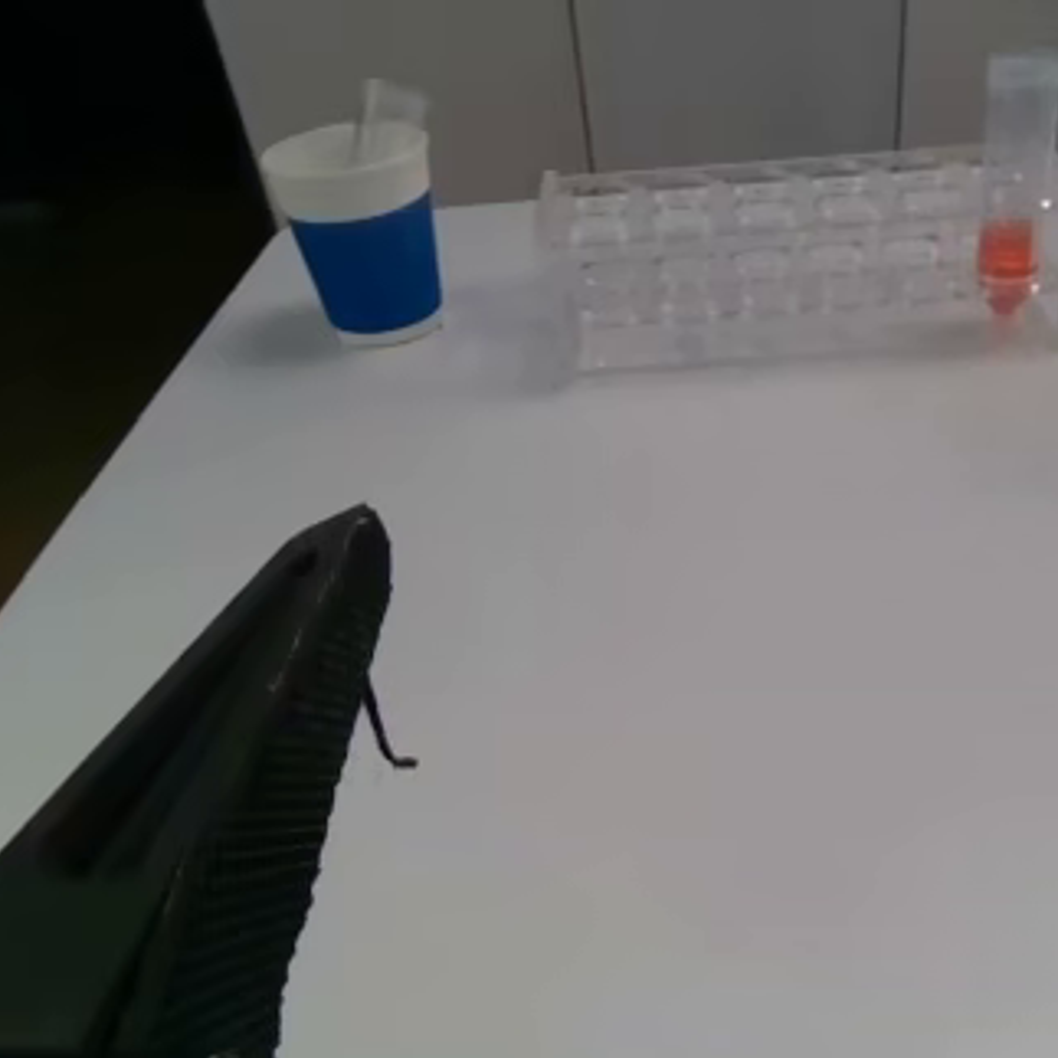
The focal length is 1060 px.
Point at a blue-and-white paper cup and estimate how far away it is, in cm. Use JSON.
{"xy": [358, 201], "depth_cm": 48.3}
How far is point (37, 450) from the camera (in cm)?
201.5
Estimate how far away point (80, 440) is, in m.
2.024
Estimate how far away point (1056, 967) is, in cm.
25.9
